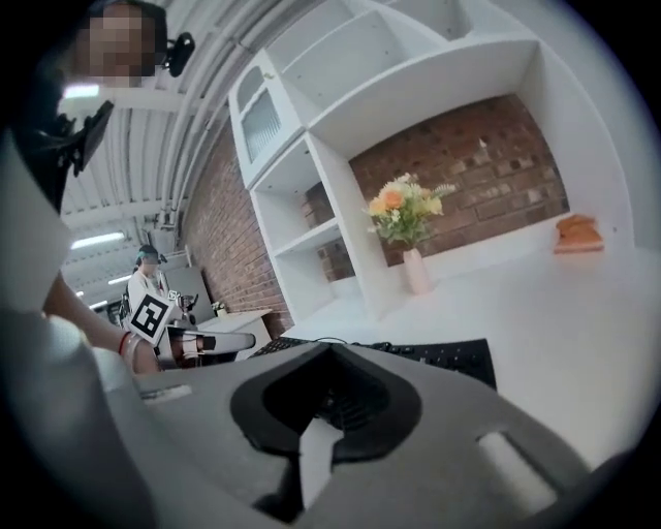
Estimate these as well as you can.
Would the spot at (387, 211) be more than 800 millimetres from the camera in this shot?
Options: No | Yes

No

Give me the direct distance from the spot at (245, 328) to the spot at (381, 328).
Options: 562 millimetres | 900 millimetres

900 millimetres

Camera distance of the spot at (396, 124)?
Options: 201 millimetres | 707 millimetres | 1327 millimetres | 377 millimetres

377 millimetres

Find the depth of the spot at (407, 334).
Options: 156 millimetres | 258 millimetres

258 millimetres

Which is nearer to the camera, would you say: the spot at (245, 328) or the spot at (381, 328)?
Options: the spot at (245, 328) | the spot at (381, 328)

the spot at (381, 328)

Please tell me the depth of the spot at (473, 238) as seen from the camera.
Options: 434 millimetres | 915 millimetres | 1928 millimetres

434 millimetres

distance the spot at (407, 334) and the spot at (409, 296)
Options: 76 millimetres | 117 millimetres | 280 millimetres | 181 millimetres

181 millimetres

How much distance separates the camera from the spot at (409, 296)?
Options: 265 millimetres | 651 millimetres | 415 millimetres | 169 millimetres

415 millimetres

